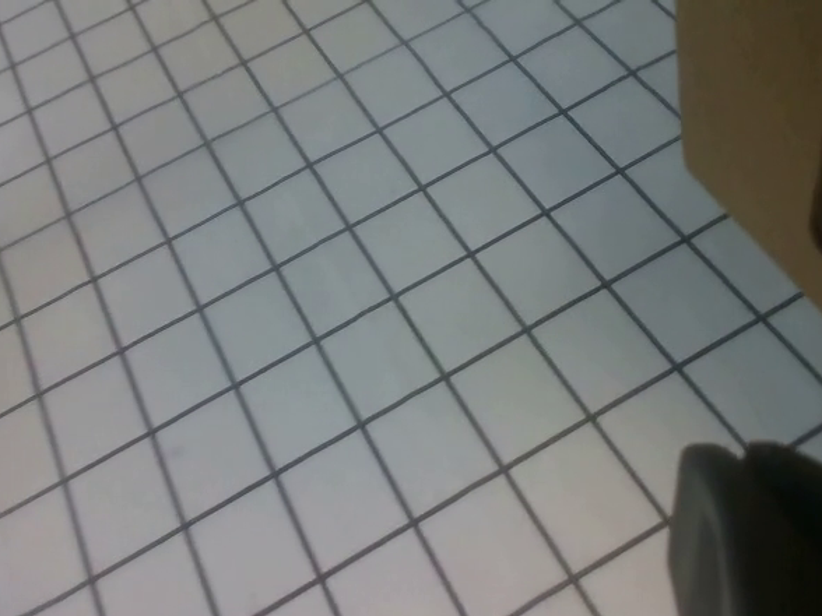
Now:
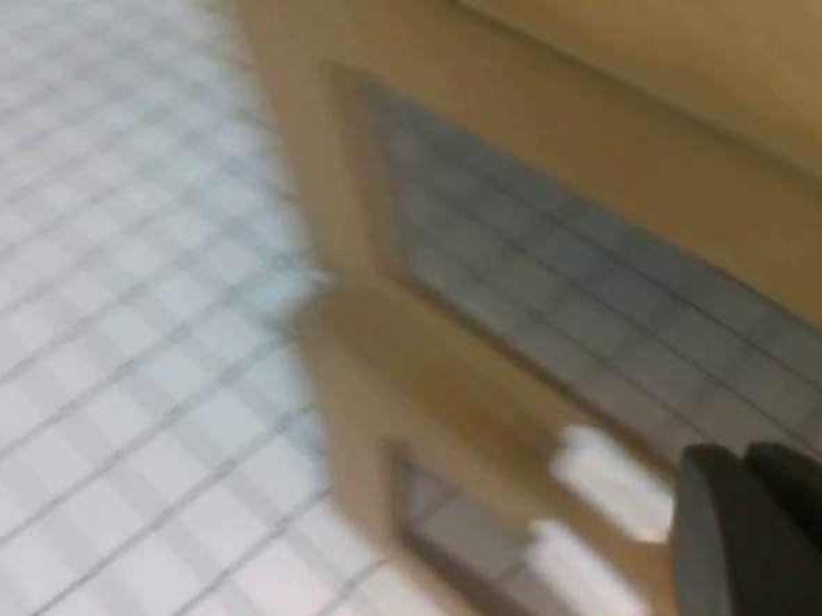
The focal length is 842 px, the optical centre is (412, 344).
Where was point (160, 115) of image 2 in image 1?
out of view
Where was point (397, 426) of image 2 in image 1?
out of view
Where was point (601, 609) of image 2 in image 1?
out of view
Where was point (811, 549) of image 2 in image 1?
on the gripper
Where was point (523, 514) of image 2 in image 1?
out of view
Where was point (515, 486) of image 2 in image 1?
out of view
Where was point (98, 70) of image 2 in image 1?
out of view
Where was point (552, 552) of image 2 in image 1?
out of view
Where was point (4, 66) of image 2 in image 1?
out of view
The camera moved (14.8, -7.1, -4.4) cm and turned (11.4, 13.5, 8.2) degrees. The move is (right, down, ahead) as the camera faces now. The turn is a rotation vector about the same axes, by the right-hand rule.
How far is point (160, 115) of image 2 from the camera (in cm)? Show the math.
Same point in image 1: out of view, so can't triangulate
Depth ~ 68.9 cm
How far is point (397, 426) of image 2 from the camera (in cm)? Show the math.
Same point in image 1: out of view, so can't triangulate
Depth ~ 31.1 cm
